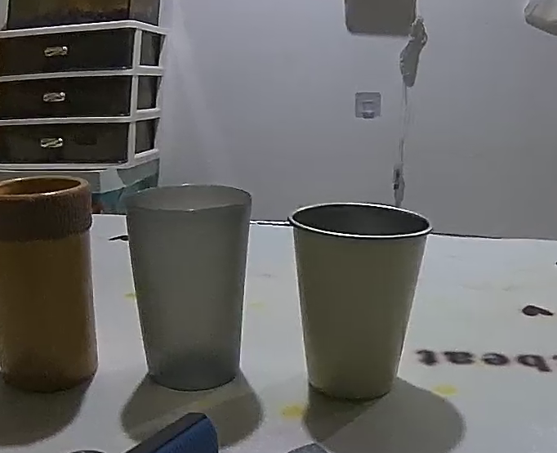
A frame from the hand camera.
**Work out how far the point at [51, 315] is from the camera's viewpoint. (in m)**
It's about 0.346 m away.

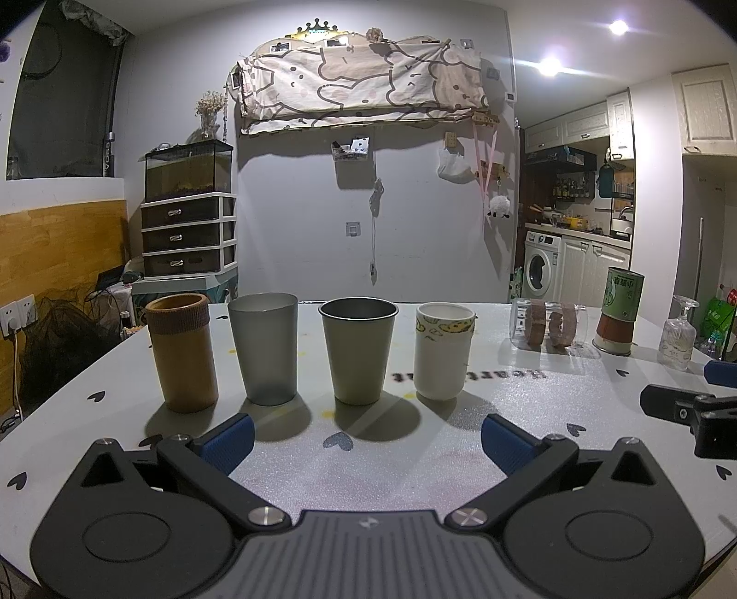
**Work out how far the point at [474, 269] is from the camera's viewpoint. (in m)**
It's about 1.344 m away.

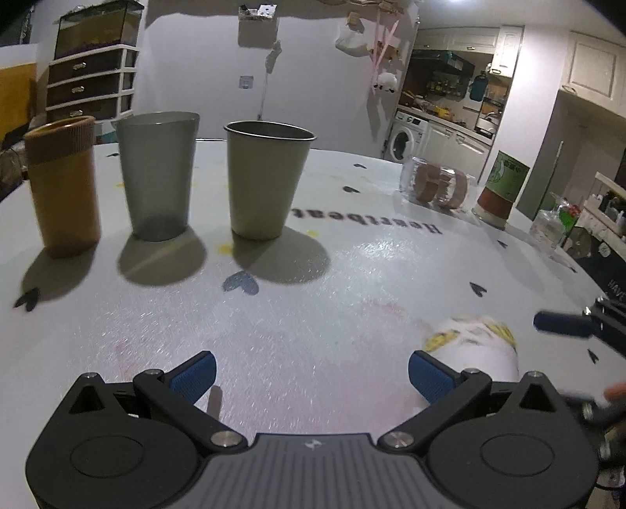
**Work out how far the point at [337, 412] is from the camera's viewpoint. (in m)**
It's about 0.155 m away.

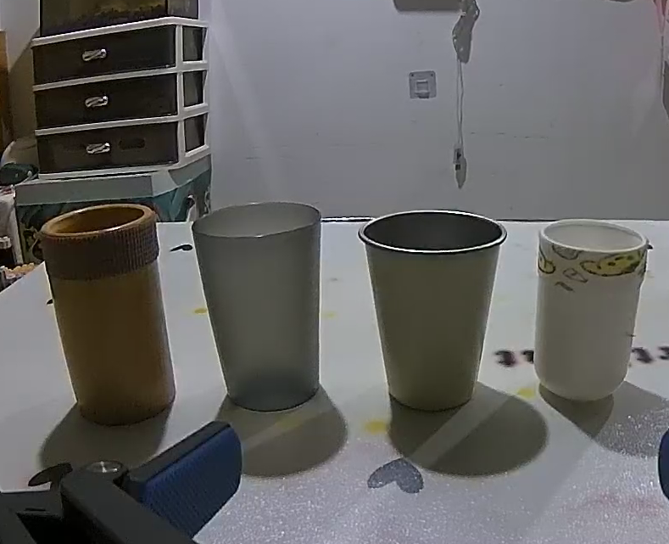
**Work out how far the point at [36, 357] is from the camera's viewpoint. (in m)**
It's about 0.462 m away.

